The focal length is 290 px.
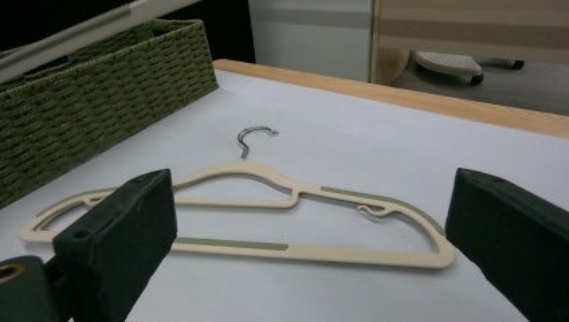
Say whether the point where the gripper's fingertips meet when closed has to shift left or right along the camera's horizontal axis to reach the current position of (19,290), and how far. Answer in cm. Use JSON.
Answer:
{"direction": "left", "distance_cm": 5.7}

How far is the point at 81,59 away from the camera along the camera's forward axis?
1.911 feet

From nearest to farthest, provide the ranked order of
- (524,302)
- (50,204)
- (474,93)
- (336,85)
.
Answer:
(524,302) → (50,204) → (336,85) → (474,93)

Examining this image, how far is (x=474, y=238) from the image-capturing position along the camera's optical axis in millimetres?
77

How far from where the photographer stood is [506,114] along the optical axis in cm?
41.2

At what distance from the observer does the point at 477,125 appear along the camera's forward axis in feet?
1.204

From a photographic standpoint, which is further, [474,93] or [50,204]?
[474,93]

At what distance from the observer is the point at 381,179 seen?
12.36 inches

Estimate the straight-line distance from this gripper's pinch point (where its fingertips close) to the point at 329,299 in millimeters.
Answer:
148

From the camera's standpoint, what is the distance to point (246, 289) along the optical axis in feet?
0.771

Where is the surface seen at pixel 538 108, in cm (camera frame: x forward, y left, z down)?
(140.8, -124.0, -25.6)

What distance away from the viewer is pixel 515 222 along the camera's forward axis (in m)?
0.064

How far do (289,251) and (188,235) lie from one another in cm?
10.4

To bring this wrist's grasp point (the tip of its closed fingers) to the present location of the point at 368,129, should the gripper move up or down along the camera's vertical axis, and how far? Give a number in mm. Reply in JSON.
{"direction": "up", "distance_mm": 48}

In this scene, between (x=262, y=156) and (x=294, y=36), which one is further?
(x=294, y=36)

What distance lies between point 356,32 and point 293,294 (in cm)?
146.5

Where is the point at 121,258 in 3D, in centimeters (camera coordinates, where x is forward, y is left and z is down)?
(6.8, 3.8, 2.3)

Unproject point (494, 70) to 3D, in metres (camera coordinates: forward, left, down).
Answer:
(1.769, -1.288, -0.552)

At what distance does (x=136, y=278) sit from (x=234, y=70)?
643mm

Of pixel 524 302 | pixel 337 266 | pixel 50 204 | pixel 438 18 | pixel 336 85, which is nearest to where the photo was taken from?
pixel 524 302

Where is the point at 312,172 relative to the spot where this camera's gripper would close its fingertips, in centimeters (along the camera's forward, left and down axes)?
(22.5, -2.4, 0.7)

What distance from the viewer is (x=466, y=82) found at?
1.702 m

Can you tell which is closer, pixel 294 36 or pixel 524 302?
pixel 524 302

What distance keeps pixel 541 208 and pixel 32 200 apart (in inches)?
18.65

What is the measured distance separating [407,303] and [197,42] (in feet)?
1.570

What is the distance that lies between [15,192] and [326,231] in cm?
38.4

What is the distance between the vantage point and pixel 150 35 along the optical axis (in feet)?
1.973
